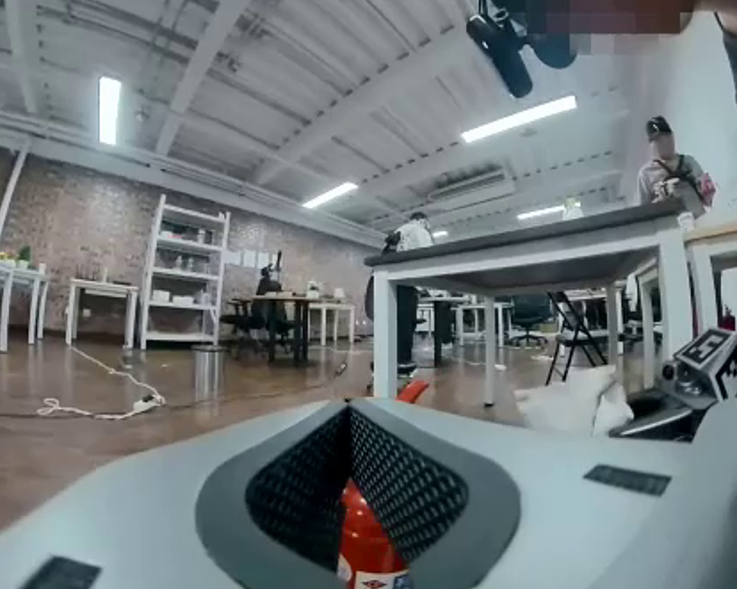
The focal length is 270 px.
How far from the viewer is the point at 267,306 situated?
3353 mm

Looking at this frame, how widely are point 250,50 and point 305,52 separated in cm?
55.2

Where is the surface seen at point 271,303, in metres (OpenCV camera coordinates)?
(-1.157, 0.120, 3.101)

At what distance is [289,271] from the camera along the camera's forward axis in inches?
200.13

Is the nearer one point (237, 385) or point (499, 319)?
point (237, 385)

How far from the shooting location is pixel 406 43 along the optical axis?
6.203 ft

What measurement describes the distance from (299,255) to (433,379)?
384.3cm

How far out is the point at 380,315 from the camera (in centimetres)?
80.5

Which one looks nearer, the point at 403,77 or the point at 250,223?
the point at 403,77

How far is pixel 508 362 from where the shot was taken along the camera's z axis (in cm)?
319.5

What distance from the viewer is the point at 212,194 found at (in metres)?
3.860

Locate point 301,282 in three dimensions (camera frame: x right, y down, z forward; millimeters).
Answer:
(-1341, -240, 5291)

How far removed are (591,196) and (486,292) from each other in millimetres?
5744

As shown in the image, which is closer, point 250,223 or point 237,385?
point 237,385

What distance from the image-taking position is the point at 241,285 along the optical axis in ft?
14.138

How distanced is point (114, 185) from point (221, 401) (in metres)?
3.690

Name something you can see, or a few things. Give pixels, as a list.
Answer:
- extinguisher [372, 568]

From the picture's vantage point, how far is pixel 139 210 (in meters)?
3.029
